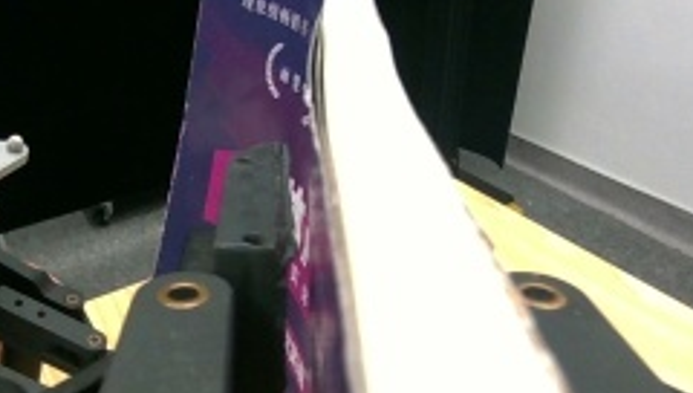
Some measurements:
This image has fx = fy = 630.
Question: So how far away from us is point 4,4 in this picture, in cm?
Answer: 107.3 centimeters

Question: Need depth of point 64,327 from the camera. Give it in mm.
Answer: 233 millimeters

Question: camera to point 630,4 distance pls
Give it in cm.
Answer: 150.3 centimeters

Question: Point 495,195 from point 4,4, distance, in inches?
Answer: 50.9 inches

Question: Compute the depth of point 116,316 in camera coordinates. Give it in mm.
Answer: 448 millimeters

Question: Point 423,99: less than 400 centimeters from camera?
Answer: Yes

